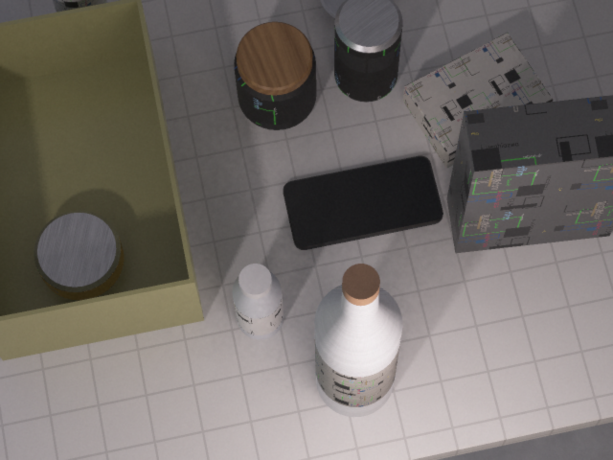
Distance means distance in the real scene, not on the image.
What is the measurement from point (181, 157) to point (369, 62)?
221 millimetres

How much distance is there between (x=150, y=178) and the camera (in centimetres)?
159.8

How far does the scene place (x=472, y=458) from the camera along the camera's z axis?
236.7 centimetres

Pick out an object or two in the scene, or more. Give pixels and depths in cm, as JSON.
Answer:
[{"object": "box", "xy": [533, 174], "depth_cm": 139.0}]

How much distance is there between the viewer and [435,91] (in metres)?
1.590

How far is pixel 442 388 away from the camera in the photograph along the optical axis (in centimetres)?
152.2

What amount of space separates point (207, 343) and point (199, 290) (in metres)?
0.055

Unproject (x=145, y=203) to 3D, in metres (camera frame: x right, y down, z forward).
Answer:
(-0.163, -0.027, 1.589)

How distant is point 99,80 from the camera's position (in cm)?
163.7

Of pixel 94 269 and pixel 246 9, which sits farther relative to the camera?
pixel 246 9

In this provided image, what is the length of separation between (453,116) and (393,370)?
0.296 metres

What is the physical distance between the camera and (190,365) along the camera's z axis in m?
1.533

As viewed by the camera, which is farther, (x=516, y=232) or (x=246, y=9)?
(x=246, y=9)

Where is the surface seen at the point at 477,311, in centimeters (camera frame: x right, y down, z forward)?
(16.8, 8.1, 154.8)

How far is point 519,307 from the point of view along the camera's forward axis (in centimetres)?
155.0

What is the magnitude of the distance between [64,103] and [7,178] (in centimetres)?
10.0

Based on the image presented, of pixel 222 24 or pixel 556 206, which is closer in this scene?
pixel 556 206

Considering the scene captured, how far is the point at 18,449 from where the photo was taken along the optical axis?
1.507 metres
